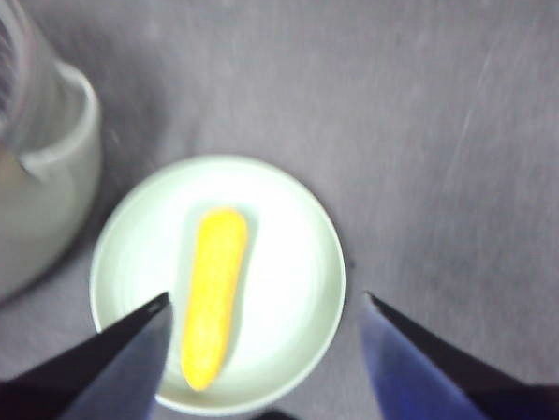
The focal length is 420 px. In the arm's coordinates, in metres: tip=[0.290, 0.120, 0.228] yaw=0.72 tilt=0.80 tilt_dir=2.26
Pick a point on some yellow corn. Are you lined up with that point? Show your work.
Yellow corn: at (223, 227)
Spot straight below the gripper: (255, 367)
Offset right in the image ≈ -0.028 m
Offset up in the image ≈ 0.100 m
Image right, in the arm's axes = (cos(yaw), sin(yaw)) = (cos(0.72), sin(0.72)) = (0.752, 0.659)
Image up, in the arm's axes = (-sin(yaw), cos(yaw)) = (-0.659, 0.752)
Move = offset right * image right + offset up * image up = -0.028 * (0.752, 0.659) + 0.100 * (-0.659, 0.752) = (-0.087, 0.057) m
New position = tip + move = (0.290, 0.120) + (-0.087, 0.057) = (0.203, 0.177) m
Distance to move = sqrt((-0.087)^2 + 0.057^2) = 0.104 m
Lined up (within 0.02 m)? 0.104 >= 0.02, so no
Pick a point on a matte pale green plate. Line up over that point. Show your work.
Matte pale green plate: at (289, 297)
Spot straight below the gripper: (255, 367)
Offset right in the image ≈ 0.027 m
Offset up in the image ≈ 0.055 m
Image right, in the arm's axes = (cos(yaw), sin(yaw)) = (cos(0.72), sin(0.72)) = (0.752, 0.659)
Image up, in the arm's axes = (-sin(yaw), cos(yaw)) = (-0.659, 0.752)
Move = offset right * image right + offset up * image up = 0.027 * (0.752, 0.659) + 0.055 * (-0.659, 0.752) = (-0.016, 0.059) m
New position = tip + move = (0.290, 0.120) + (-0.016, 0.059) = (0.274, 0.179) m
Distance to move = sqrt((-0.016)^2 + 0.059^2) = 0.061 m
Lined up before the move (within 0.02 m)? 0.061 >= 0.02, so no
